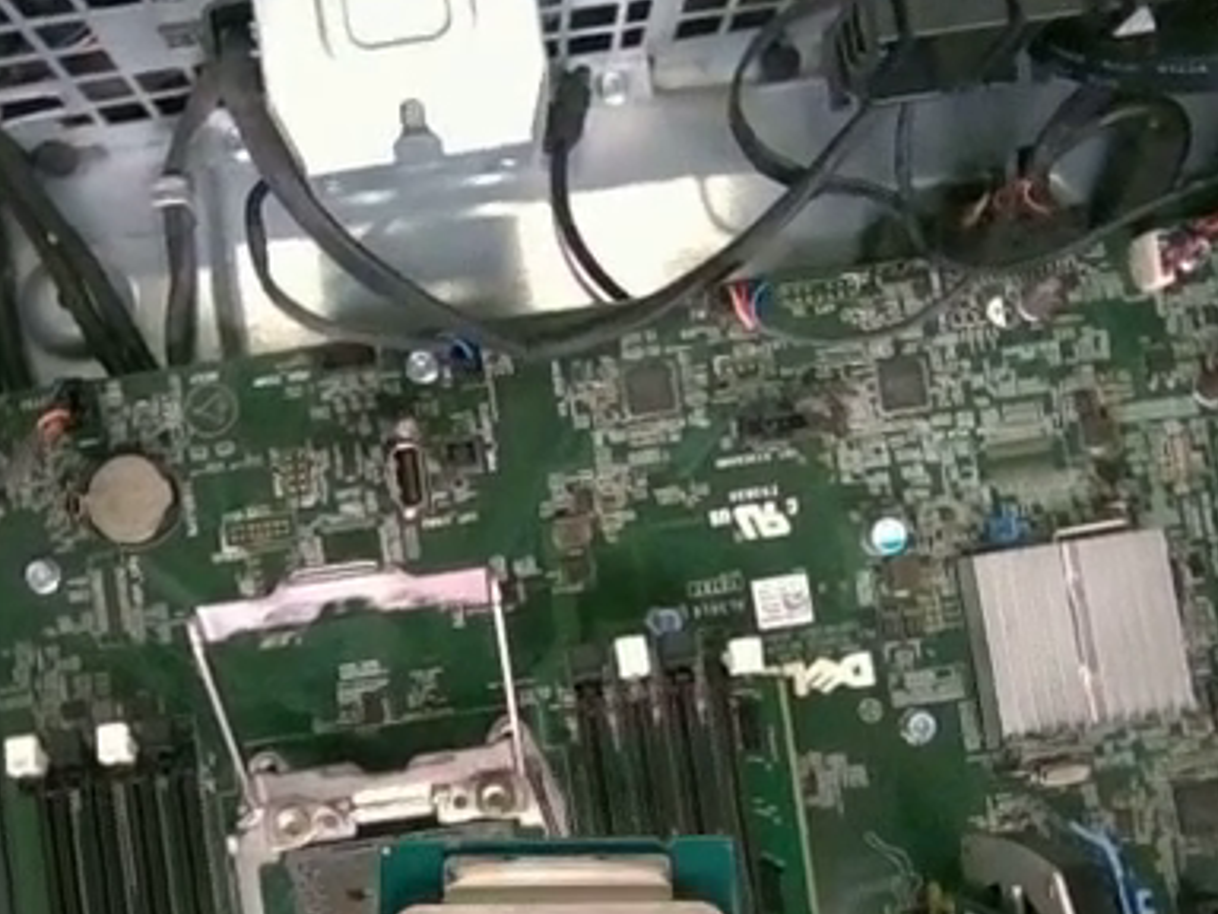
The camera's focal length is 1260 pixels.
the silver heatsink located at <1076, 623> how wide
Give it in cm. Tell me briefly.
I'd estimate 4.6 cm.
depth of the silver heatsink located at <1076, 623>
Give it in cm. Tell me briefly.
The depth is 27.7 cm.
